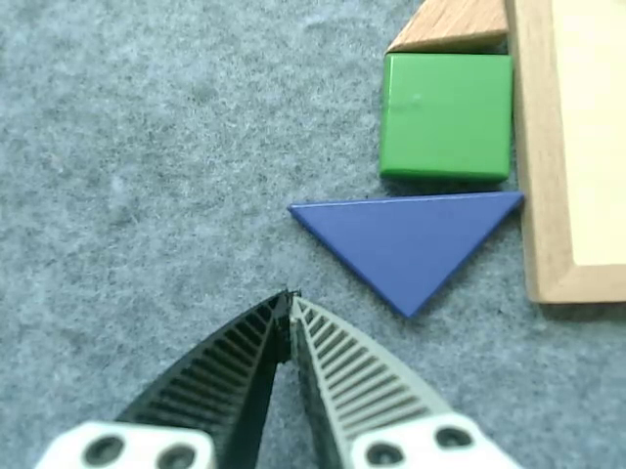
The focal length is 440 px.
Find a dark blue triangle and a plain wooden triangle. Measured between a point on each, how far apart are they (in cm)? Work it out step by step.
Dark blue triangle: pixel (411, 249), depth: about 11.6 cm
Plain wooden triangle: pixel (455, 27), depth: about 11.9 cm
Difference across the image: about 6.1 cm
Depth difference = 11.9 - 11.6 = 0.3 cm
Total distance = sqrt(difference across the image^2 + depth difference^2) = sqrt(6.1^2 + 0.3^2) = 6.1 cm
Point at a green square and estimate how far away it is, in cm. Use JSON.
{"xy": [447, 116], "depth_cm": 11.7}
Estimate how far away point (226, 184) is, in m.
0.13
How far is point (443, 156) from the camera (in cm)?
11.7
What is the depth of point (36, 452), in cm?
13.0
